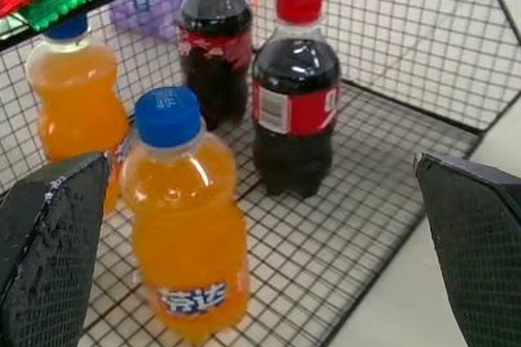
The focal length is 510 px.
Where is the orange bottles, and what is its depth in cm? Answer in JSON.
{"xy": [185, 230], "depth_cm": 23.4}
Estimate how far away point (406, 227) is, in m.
0.35
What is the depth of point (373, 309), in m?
0.30
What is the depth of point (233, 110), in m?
0.42
